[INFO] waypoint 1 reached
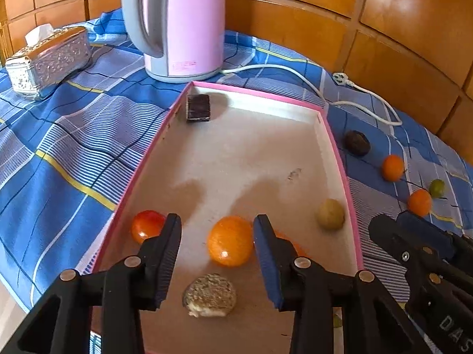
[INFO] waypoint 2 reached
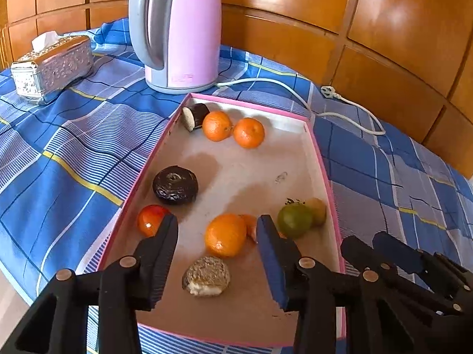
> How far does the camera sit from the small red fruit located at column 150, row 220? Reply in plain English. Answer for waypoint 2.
16.9 centimetres, roughly.
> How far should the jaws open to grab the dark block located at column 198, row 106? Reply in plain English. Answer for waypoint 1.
2.7 centimetres
